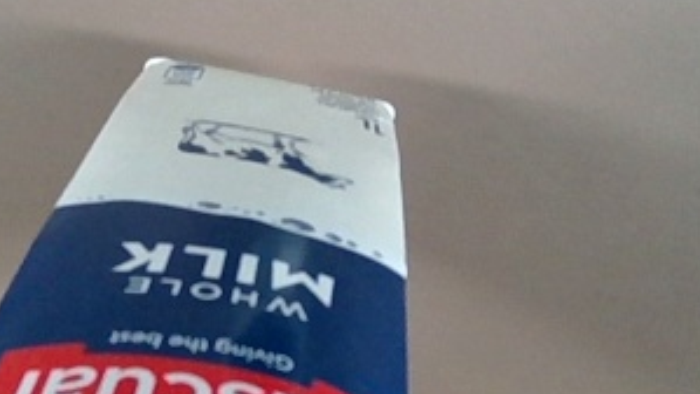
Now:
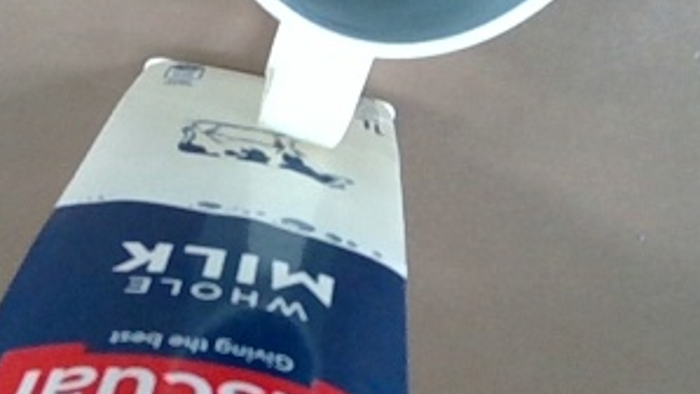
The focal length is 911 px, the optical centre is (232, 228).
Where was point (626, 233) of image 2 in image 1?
out of view
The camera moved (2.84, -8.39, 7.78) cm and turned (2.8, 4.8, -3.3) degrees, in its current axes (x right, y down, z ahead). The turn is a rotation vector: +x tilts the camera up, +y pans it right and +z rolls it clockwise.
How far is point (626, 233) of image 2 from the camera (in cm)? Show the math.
In image 1: out of view, so can't triangulate
Estimated depth: about 28.1 cm
